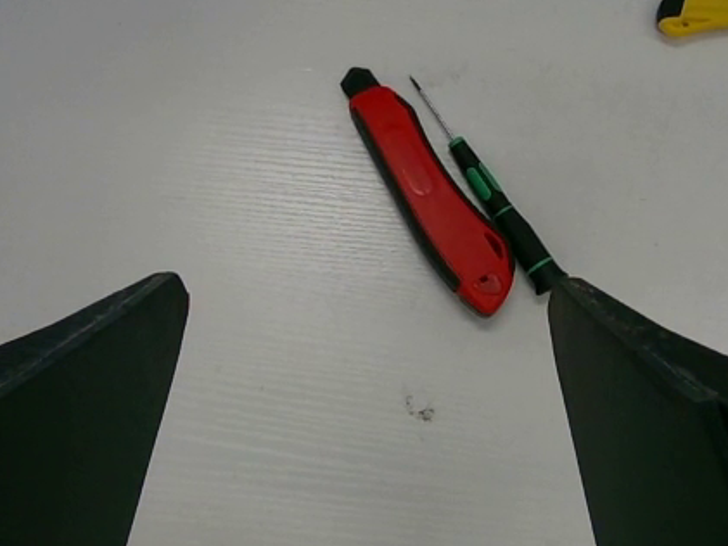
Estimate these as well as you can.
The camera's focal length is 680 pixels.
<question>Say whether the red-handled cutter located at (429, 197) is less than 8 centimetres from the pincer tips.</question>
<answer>no</answer>
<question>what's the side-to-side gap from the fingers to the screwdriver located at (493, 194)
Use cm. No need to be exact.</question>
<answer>right 6 centimetres</answer>
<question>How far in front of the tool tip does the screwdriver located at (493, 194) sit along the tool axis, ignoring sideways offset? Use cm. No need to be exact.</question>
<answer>approximately 15 centimetres</answer>
